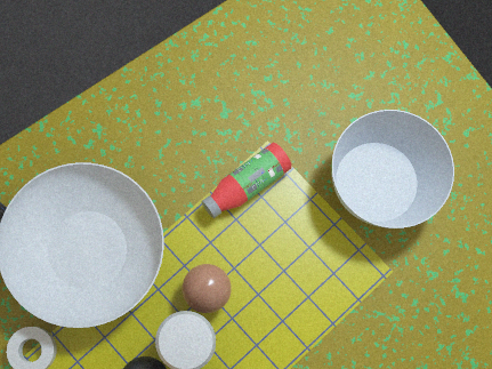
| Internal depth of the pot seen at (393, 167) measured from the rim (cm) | 7.2 |
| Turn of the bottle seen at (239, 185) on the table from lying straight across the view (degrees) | 38 |
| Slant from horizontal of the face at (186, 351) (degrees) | 0 |
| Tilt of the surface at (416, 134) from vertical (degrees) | 16 |
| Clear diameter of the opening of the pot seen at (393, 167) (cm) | 15.8 |
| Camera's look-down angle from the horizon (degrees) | 75 |
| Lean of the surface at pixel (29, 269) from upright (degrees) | 52 |
